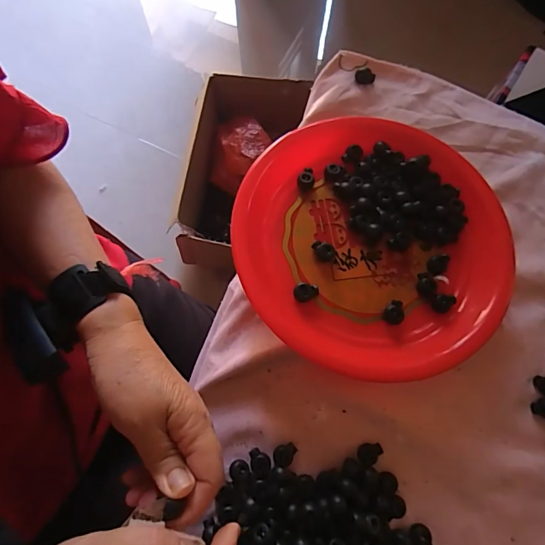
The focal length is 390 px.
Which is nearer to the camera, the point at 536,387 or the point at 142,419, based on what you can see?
the point at 142,419

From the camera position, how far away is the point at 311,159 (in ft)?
1.334

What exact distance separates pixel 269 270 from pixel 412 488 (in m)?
0.231

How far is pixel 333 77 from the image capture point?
0.448 metres

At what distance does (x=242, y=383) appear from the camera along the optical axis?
1.243ft

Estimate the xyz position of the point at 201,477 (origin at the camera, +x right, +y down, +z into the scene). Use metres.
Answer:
(-0.046, 0.132, 0.254)

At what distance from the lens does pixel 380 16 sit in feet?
3.649

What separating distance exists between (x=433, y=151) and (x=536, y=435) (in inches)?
11.26

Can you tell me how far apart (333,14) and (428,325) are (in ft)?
3.739

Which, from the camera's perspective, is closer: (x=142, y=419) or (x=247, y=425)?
(x=142, y=419)

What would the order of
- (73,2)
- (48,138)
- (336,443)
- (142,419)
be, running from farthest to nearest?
1. (73,2)
2. (336,443)
3. (48,138)
4. (142,419)

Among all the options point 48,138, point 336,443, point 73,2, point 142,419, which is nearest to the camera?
point 142,419

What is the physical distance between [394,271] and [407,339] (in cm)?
6.4

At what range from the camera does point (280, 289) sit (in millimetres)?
359

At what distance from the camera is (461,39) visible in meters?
1.079

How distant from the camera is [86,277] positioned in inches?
11.45

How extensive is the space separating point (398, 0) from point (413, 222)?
39.45 inches

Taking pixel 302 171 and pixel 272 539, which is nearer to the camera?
pixel 272 539

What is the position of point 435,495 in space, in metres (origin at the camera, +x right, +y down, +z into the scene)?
(0.144, 0.197, 0.355)

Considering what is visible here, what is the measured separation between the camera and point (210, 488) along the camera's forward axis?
0.255 meters

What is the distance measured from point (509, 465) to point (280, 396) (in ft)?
0.698

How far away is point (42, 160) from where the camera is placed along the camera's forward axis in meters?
0.316

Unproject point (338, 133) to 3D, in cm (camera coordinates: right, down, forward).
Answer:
(6.9, -14.4, 40.8)
